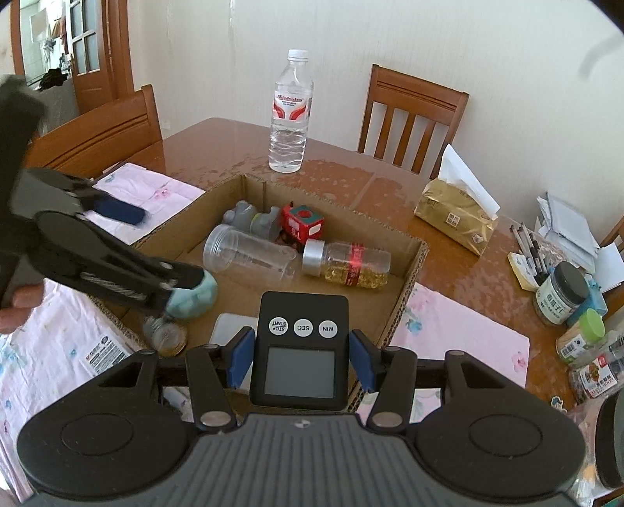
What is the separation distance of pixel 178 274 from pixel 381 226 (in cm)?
22.0

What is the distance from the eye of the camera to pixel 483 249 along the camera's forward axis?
0.378 metres

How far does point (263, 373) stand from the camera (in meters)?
0.120

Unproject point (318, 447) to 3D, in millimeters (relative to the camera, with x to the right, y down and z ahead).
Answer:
(3, 35, 48)

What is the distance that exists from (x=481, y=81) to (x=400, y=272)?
3.220 feet

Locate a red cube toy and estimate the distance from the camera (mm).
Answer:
(304,224), 311 mm

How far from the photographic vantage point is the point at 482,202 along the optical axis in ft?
1.119

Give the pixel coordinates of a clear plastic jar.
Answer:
(249, 254)

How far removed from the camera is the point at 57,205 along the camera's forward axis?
0.424 feet

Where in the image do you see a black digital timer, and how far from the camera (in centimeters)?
[302,351], 12.4 centimeters

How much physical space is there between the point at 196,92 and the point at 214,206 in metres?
1.484

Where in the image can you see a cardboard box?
(410, 268)

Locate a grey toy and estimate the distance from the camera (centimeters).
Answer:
(254, 218), 33.0 centimeters

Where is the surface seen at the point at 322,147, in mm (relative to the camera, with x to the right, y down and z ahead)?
(43, -252, 578)

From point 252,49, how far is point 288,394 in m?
1.460

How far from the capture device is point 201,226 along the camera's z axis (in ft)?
1.095

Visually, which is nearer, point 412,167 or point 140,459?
point 140,459

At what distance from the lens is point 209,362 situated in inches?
3.29

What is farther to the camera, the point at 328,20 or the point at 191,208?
the point at 328,20

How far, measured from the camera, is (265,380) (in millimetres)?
118

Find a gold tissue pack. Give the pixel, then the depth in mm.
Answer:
[456,218], 388 mm

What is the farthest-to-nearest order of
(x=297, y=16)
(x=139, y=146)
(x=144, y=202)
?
1. (x=297, y=16)
2. (x=139, y=146)
3. (x=144, y=202)

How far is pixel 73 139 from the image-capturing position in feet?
1.410
